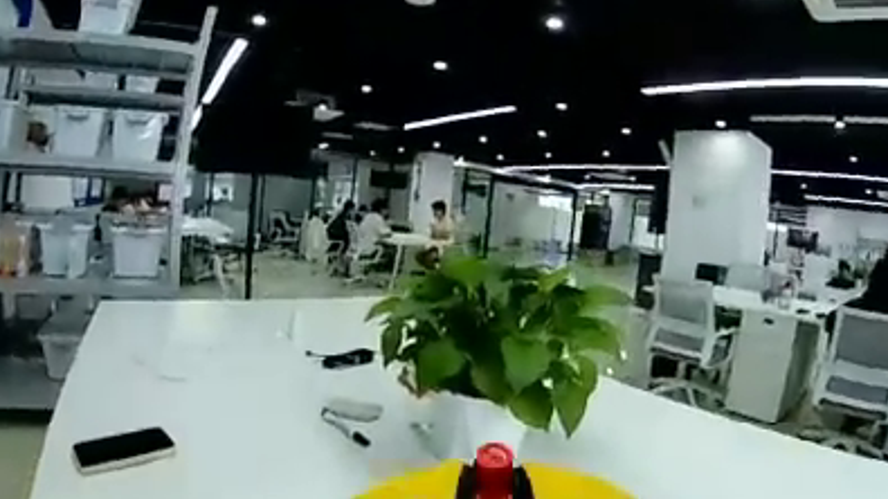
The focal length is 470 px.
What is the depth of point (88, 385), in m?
0.65
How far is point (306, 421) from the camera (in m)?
0.74
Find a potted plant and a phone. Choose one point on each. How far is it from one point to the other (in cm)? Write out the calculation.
Potted plant: pixel (488, 333), depth ≈ 59.9 cm
Phone: pixel (138, 446), depth ≈ 51.0 cm
Gap across the image ≈ 53.1 cm
Depth gap = 59.9 - 51.0 = 8.9 cm
Distance = √(gap across the image² + depth gap²) = √(53.1² + 8.9²) = 53.8 cm
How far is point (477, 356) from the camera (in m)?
0.58
